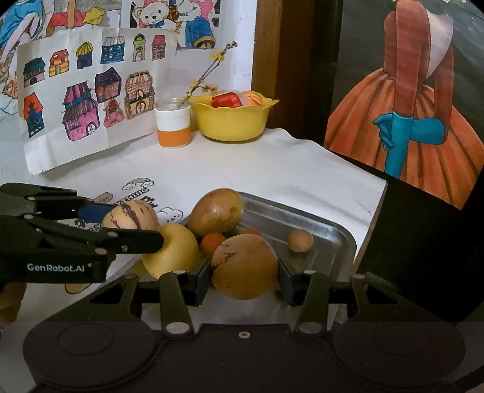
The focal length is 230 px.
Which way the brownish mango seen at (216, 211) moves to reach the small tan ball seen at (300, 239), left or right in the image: right.
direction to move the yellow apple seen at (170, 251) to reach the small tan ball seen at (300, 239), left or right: right
